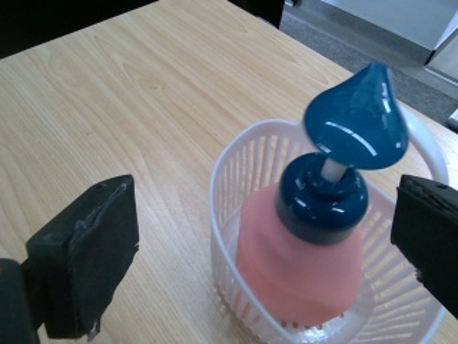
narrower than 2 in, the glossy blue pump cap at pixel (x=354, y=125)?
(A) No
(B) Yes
(B) Yes
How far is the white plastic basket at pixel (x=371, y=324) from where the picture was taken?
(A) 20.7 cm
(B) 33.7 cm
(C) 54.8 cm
(A) 20.7 cm
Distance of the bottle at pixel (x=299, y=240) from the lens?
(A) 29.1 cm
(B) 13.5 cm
(B) 13.5 cm
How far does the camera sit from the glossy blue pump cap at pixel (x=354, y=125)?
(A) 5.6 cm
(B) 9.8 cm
(B) 9.8 cm
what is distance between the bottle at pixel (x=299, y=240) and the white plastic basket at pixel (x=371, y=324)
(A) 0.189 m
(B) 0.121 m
(B) 0.121 m
